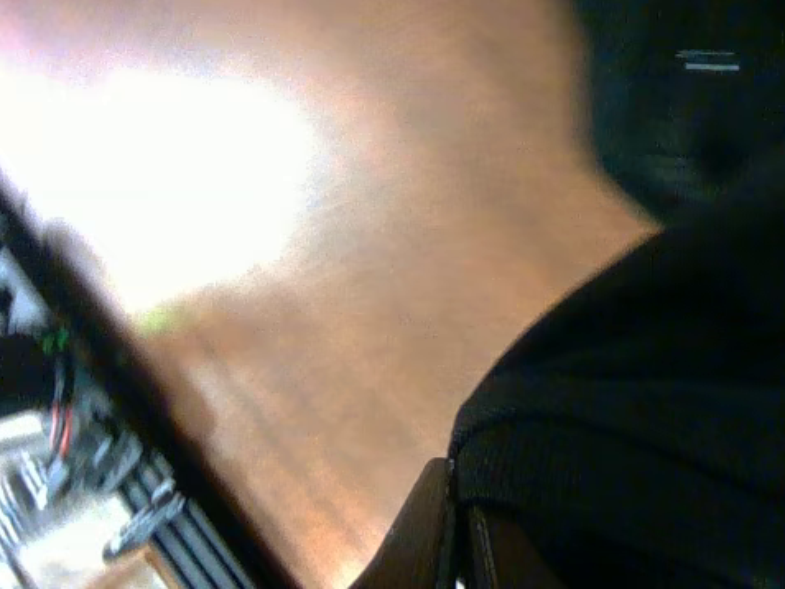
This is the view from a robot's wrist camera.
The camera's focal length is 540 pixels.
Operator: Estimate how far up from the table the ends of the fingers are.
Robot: 18.0 centimetres
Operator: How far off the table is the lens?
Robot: 26.4 centimetres
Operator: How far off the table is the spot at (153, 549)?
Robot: 2.0 centimetres
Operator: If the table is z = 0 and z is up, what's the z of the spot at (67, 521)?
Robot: 2.3 centimetres
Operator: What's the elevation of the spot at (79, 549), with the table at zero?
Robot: 2.3 centimetres
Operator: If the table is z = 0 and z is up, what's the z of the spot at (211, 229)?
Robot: 0.0 centimetres
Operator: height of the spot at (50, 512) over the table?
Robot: 2.5 centimetres
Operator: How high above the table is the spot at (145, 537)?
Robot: 2.2 centimetres
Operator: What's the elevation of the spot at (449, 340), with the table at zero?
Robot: 0.0 centimetres
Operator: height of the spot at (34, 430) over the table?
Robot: 3.5 centimetres
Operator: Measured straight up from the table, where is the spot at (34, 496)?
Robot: 2.8 centimetres
